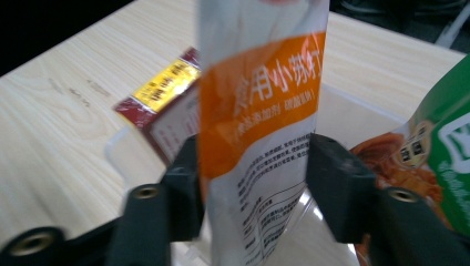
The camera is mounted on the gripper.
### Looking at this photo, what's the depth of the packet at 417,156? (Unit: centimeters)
11.1 centimeters

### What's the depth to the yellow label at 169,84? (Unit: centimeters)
13.2 centimeters

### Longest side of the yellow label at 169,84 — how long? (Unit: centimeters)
3.5 centimeters

